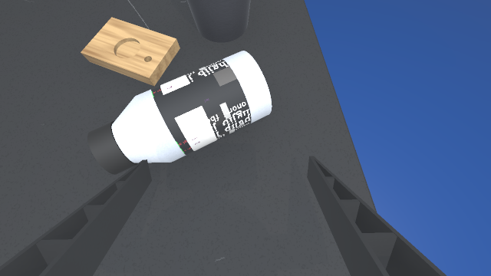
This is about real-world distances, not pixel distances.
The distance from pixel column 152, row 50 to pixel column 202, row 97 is 0.090 m.
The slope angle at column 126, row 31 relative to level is 0°.
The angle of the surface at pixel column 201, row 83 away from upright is 87°.
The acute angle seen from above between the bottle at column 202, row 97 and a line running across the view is 28°.
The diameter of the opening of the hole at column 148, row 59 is 0.006 m.
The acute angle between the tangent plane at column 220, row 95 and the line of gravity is 64°.
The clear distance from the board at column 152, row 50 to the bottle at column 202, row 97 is 0.030 m.
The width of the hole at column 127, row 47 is 0.021 m.
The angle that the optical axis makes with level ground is 69°.
